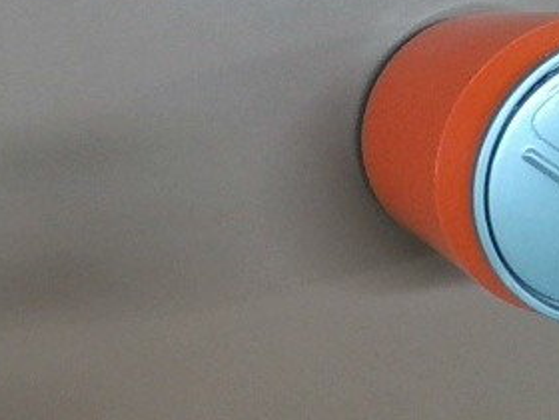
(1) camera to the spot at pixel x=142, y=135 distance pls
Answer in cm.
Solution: 59.6
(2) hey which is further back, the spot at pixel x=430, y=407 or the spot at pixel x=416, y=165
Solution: spot at pixel x=430, y=407
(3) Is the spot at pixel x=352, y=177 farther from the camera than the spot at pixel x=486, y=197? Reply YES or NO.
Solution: YES.
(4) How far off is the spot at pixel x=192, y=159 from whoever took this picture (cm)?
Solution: 60.6
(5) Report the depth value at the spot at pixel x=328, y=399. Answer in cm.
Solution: 67.6
